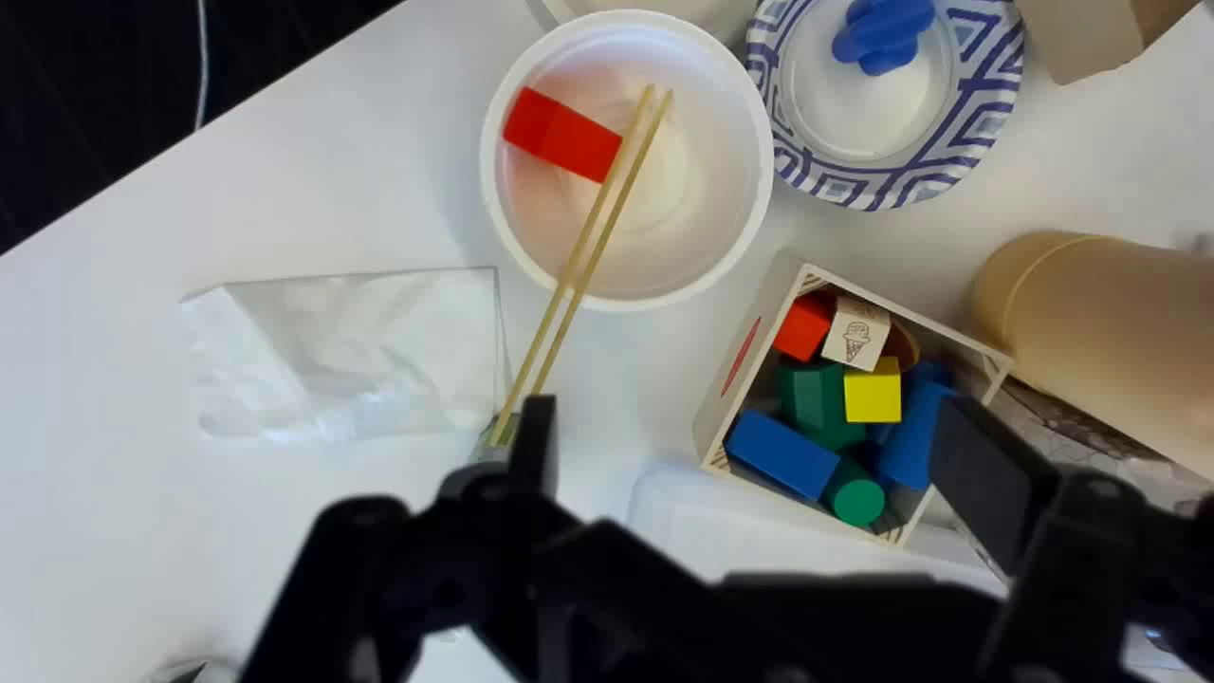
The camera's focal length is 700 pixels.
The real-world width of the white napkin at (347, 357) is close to 111 mm.
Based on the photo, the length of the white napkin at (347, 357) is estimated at 206 mm.
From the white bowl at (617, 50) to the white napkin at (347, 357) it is 258 mm.
